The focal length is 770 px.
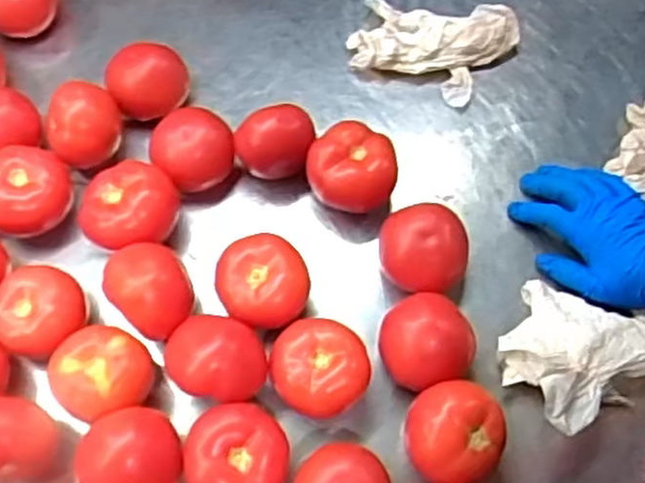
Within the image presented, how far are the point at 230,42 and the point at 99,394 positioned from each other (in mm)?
377

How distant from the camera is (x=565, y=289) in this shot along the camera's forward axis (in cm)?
65.9

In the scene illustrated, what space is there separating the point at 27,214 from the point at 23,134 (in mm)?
90

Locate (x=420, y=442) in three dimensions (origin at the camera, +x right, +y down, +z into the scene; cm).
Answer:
(7.4, 15.2, 57.5)

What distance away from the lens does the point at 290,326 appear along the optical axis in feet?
2.035

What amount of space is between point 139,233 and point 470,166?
0.310m

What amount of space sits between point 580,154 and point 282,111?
28.6 cm

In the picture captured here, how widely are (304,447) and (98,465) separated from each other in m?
0.161

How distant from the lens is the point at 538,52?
2.505ft

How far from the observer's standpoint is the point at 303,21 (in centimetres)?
79.2

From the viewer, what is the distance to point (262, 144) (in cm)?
67.6

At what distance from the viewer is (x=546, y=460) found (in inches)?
24.94

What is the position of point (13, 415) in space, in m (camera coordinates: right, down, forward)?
(-0.231, 0.131, 0.585)

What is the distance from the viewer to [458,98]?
0.748 metres

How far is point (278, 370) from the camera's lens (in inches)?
23.85

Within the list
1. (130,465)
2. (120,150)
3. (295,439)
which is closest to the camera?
(130,465)

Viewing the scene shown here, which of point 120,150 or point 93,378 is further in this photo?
point 120,150

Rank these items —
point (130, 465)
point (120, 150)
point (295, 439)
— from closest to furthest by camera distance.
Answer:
1. point (130, 465)
2. point (295, 439)
3. point (120, 150)

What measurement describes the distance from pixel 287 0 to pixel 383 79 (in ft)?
0.450

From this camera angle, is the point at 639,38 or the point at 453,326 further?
the point at 639,38

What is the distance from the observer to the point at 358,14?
2.592ft

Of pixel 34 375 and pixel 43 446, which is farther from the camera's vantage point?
pixel 34 375

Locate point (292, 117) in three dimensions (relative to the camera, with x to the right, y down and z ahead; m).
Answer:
(-0.026, -0.110, 0.680)
